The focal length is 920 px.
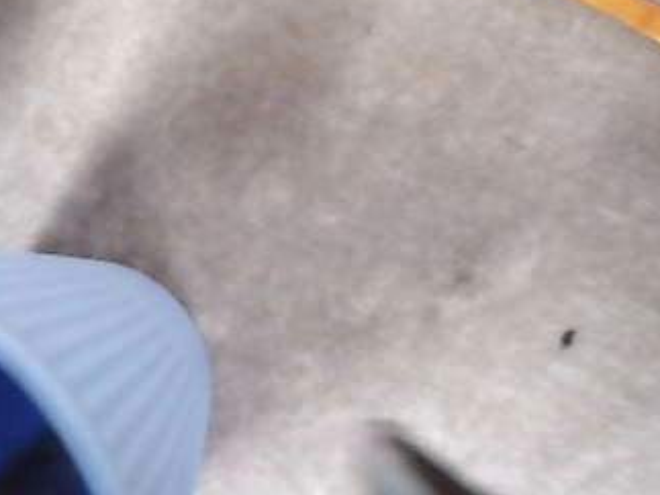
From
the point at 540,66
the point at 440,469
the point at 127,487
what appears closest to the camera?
the point at 127,487

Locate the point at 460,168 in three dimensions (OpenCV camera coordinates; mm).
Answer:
(26, -16, 192)

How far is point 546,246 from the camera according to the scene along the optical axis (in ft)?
0.633

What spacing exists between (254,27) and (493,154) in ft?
0.182

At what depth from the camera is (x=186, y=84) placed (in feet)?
0.635

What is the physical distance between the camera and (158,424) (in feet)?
0.398

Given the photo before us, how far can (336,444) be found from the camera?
0.200 metres

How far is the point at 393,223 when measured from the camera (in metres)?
0.194

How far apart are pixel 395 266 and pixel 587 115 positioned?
0.048 m

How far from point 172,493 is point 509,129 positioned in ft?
0.352

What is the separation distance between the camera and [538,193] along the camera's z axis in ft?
0.630

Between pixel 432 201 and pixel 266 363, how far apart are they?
4.9 centimetres

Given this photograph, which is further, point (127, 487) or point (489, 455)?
point (489, 455)

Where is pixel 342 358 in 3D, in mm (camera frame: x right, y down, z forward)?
(3, 24, 198)

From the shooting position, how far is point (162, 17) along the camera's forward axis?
0.192 m

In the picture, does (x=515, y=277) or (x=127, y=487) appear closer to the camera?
(x=127, y=487)

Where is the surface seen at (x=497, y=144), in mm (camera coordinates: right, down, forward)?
(34, -21, 191)

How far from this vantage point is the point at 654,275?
0.632ft

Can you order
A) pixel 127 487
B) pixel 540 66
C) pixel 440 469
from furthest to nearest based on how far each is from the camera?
pixel 540 66 > pixel 440 469 > pixel 127 487

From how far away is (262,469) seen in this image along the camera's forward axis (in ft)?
0.660

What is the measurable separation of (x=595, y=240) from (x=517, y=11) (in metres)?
0.048

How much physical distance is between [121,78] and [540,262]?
0.313 feet

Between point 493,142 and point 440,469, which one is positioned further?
point 493,142
